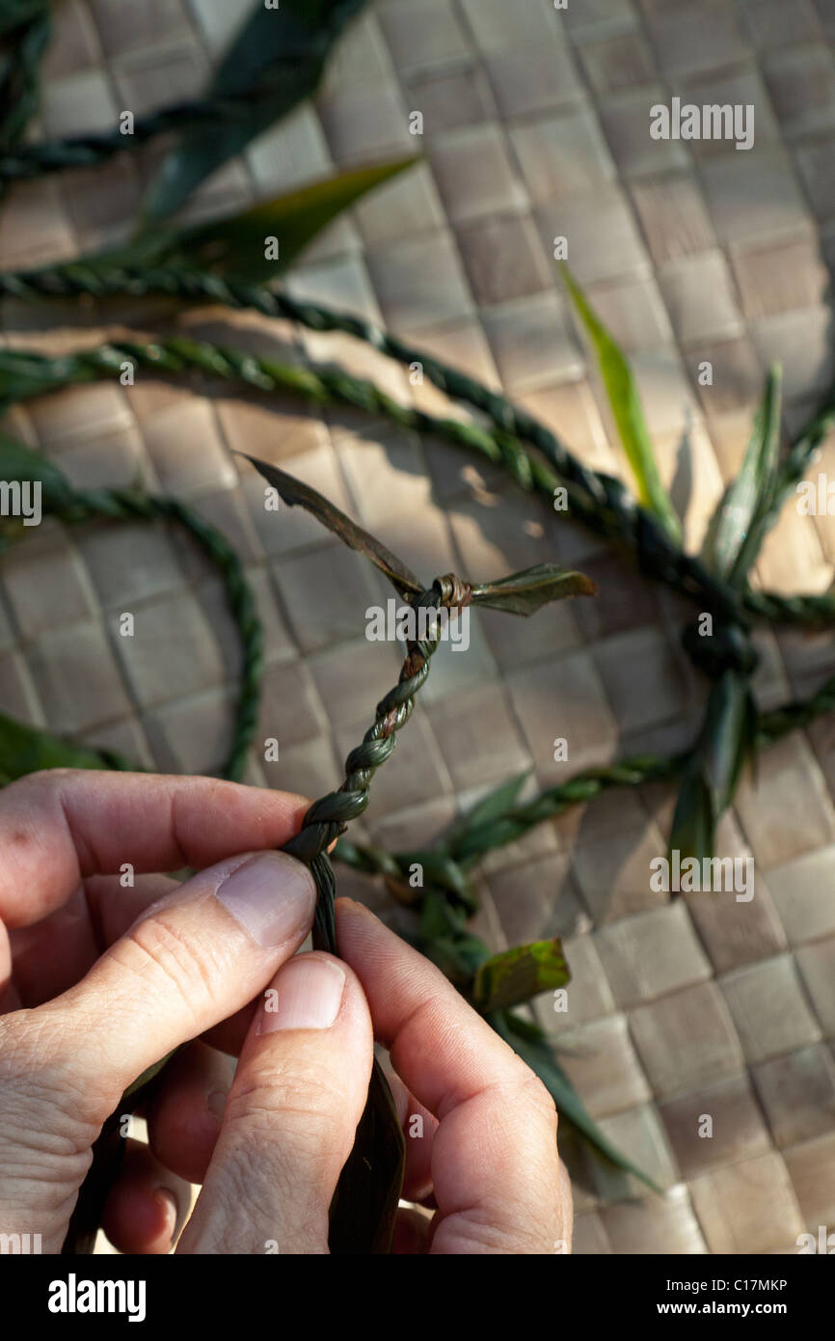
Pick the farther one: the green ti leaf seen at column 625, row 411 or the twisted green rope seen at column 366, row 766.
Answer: The green ti leaf.
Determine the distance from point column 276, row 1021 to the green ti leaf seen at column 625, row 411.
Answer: 19.7 centimetres.
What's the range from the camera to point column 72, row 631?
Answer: 38.6 centimetres.
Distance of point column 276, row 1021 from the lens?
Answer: 29.1 centimetres.
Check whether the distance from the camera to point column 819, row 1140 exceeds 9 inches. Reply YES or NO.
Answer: YES.
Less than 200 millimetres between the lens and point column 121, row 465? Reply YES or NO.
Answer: NO.
